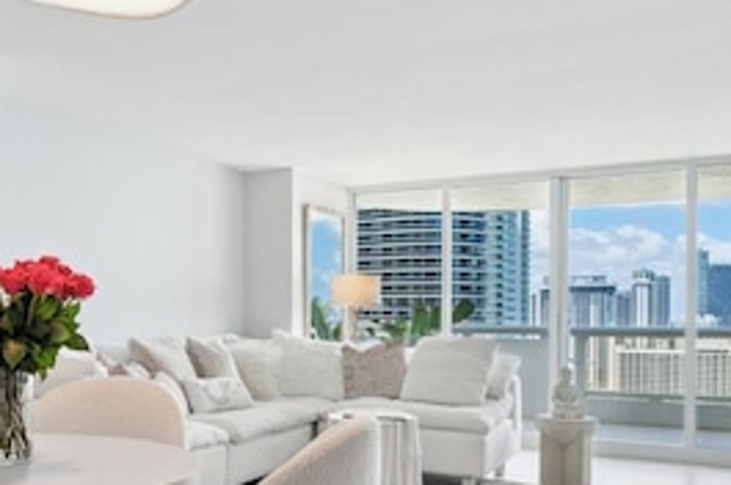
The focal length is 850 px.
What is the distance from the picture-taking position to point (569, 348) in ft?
23.3

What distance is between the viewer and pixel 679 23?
3752 mm

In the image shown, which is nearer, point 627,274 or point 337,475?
point 337,475

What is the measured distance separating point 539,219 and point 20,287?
581 cm

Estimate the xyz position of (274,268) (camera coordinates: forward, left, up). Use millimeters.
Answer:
(6901, 751, -216)

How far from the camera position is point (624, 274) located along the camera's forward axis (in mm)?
7019

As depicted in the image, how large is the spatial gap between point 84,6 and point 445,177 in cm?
517

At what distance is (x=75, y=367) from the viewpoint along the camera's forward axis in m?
4.03

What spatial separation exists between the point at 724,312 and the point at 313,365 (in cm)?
302

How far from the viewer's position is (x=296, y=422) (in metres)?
5.07

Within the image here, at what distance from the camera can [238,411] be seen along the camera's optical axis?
4862 mm

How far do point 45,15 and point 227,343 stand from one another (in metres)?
3.04

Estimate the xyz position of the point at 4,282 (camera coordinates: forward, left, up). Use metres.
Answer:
(1.84, 0.82, -0.09)

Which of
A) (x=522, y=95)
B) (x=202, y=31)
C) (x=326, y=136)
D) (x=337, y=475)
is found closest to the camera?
(x=337, y=475)

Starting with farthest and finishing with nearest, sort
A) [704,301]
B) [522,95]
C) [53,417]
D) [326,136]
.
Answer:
[704,301] > [326,136] > [522,95] > [53,417]

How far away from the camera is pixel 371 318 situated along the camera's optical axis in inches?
297

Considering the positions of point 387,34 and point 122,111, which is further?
point 122,111

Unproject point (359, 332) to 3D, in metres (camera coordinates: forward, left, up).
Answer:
(7.31, 0.07, -0.77)

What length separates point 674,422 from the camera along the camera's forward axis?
692cm

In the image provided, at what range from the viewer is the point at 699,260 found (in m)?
6.80

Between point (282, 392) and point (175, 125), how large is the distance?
1912 mm

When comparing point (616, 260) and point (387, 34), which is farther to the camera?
point (616, 260)

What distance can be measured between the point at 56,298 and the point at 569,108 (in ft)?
12.5
